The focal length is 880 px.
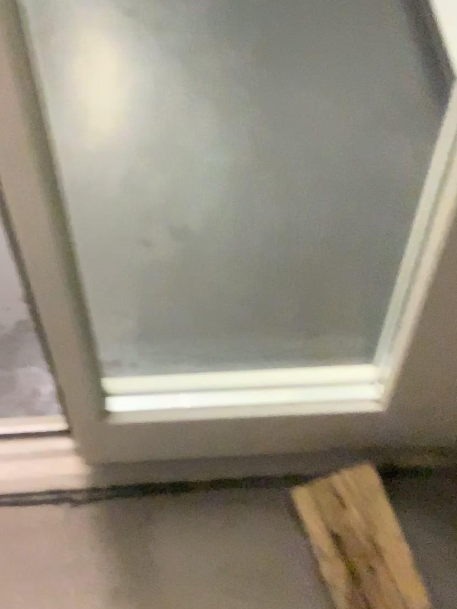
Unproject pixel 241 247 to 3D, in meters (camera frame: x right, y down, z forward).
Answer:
(0.02, -0.10, 1.49)

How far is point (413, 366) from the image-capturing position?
3.65 feet

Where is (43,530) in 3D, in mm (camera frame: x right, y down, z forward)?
(-250, 307, 1210)

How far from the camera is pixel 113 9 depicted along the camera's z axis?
183cm

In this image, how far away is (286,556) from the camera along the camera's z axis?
3.92 feet

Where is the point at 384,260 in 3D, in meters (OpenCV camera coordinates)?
(0.26, -0.07, 1.44)

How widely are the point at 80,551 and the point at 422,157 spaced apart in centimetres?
91

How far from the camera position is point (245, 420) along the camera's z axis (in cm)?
115

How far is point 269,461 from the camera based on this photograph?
4.05ft

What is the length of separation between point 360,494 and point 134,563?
313mm

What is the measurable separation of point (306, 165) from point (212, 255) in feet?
0.88

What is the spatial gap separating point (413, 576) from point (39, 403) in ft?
1.96

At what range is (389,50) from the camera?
1771 mm

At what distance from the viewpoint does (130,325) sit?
4.56 feet

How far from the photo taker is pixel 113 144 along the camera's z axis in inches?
64.5

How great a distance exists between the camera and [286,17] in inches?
71.8
